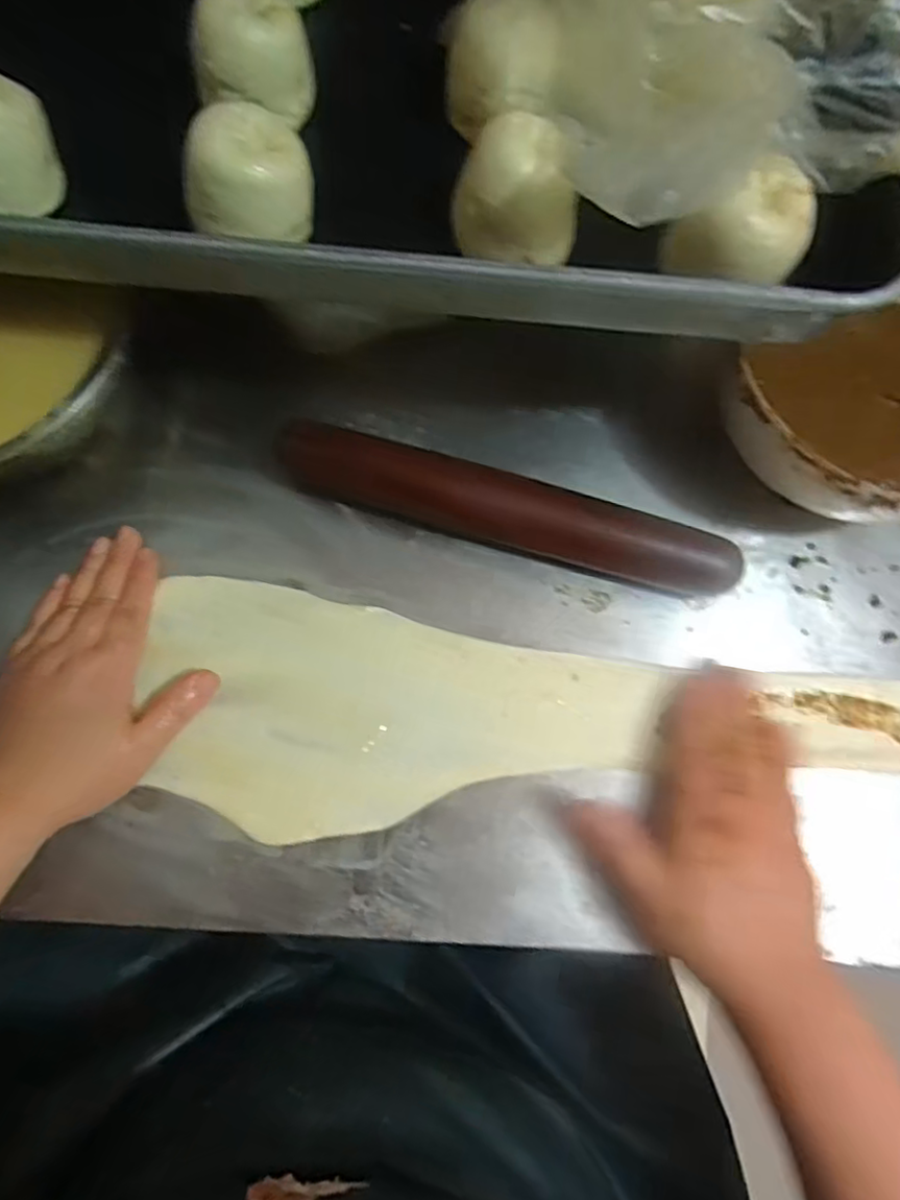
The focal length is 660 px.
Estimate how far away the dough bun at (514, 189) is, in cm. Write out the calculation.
Opposite edges: (514, 111), (514, 264)
Actual size ≈ 7.2 cm
Size in the image = 264 - 111 = 153 px
Depth = focal length * actual size / size in the image = 660 * 7.2 / 153 = 31.1 cm
